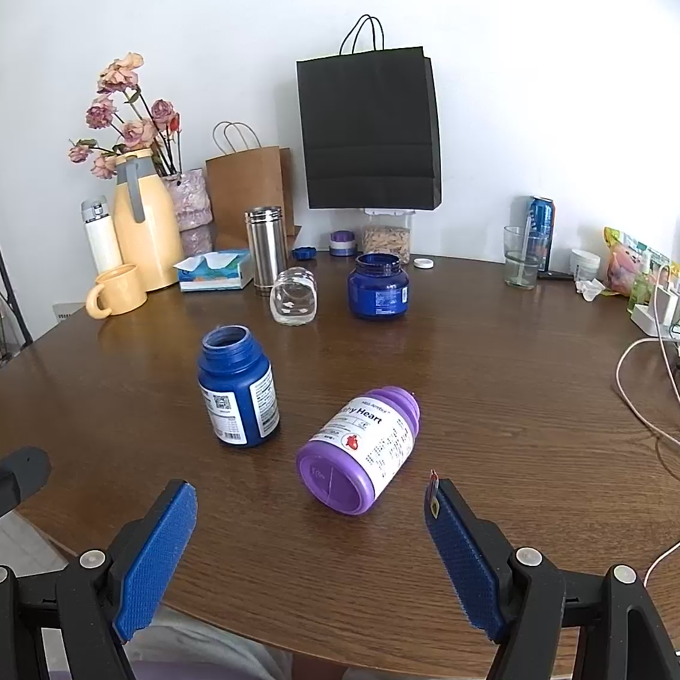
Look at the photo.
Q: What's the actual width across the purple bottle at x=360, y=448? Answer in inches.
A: About 2.4 inches
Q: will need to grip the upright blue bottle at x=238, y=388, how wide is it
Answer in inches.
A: About 2.4 inches
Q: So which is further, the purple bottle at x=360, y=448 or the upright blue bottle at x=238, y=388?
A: The upright blue bottle
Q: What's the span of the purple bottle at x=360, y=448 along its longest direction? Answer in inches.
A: About 4.2 inches
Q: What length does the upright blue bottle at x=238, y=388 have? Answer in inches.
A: About 4.2 inches
